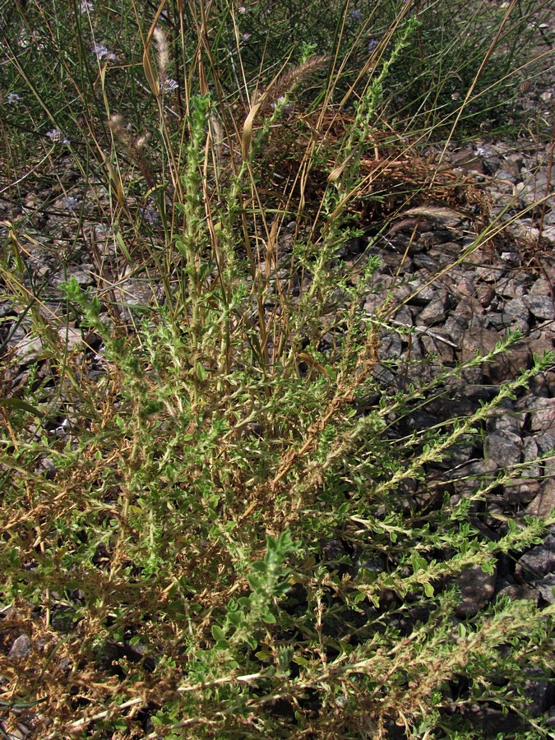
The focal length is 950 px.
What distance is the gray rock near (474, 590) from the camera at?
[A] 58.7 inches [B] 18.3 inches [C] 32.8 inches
[C] 32.8 inches
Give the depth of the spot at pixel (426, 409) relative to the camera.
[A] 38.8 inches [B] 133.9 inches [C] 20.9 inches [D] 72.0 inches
[A] 38.8 inches
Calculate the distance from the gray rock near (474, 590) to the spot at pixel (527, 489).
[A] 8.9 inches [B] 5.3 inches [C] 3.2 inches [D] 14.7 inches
[B] 5.3 inches
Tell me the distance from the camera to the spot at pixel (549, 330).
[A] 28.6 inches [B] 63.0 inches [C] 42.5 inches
[C] 42.5 inches
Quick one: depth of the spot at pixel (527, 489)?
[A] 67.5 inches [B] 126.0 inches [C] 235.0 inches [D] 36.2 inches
[D] 36.2 inches
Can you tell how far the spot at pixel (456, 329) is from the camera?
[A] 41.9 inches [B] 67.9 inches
[A] 41.9 inches
